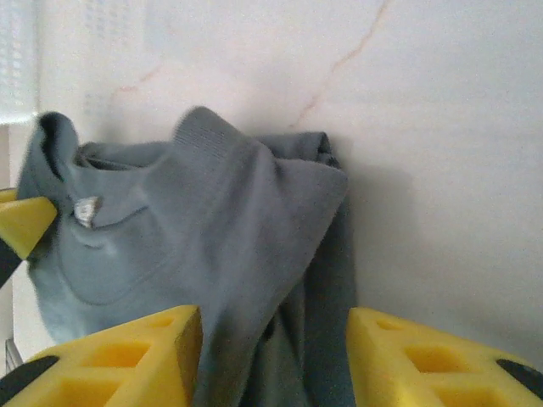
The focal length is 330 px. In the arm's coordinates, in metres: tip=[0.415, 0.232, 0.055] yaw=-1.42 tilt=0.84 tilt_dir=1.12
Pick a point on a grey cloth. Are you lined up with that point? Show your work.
Grey cloth: pixel (259, 226)
Where the gripper would land, going straight down: (333, 297)
Error right in the picture ≈ -0.010 m
Error up in the picture ≈ 0.027 m
Picture right, in the arm's axes = (cos(yaw), sin(yaw)) = (cos(-1.42), sin(-1.42)) = (0.150, -0.989)
Picture up, in the arm's axes = (-sin(yaw), cos(yaw)) = (0.989, 0.150)
Move = error right * picture right + error up * picture up = -0.010 * (0.150, -0.989) + 0.027 * (0.989, 0.150) = (0.025, 0.014) m
Goal = tip + move = (0.415, 0.232) + (0.025, 0.014) = (0.440, 0.246) m
Length of the move = sqrt(0.025^2 + 0.014^2) = 0.029 m
Lined up (within 0.02 m)? 0.029 >= 0.02, so no
